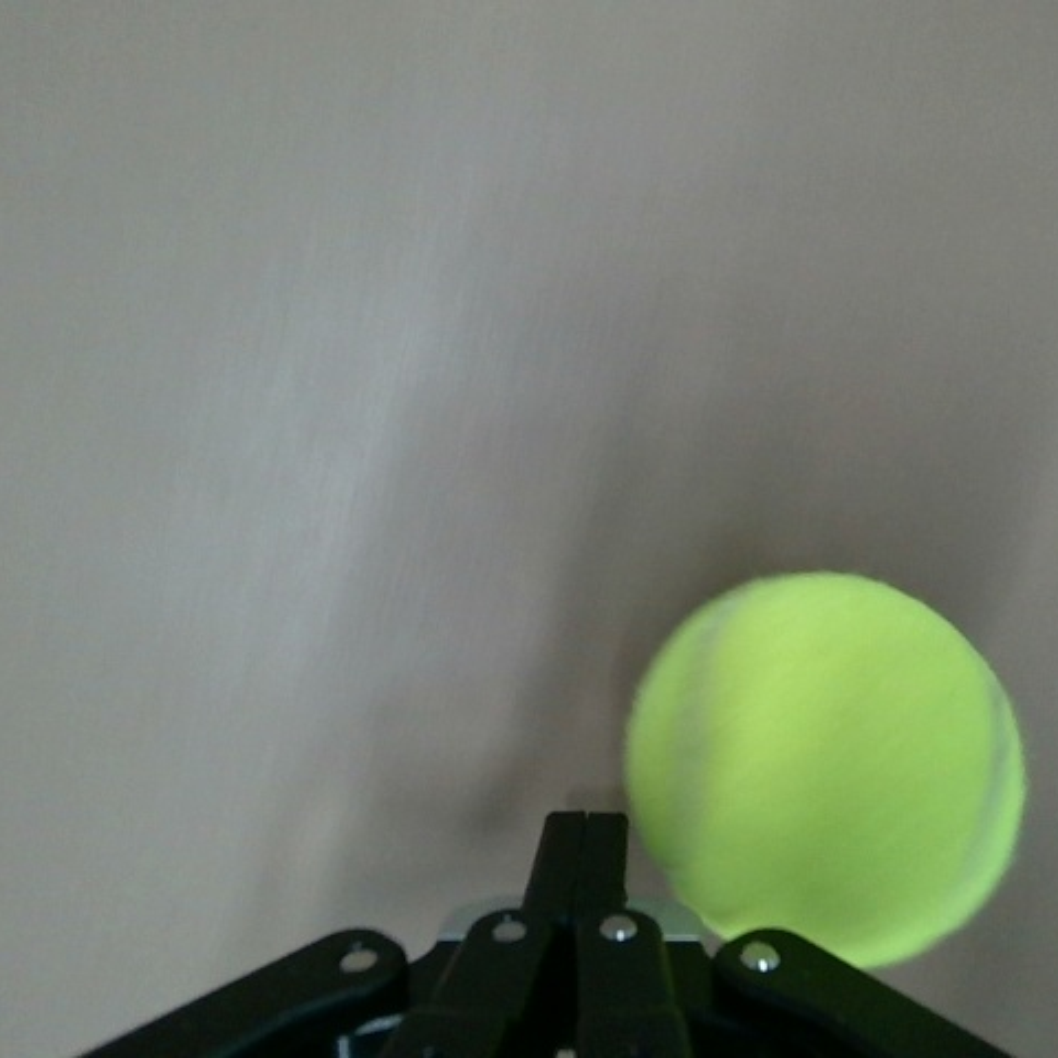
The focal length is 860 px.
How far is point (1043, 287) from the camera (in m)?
0.170
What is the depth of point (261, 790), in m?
0.160
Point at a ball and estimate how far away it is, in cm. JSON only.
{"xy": [829, 781], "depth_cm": 14.6}
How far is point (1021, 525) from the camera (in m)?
0.171
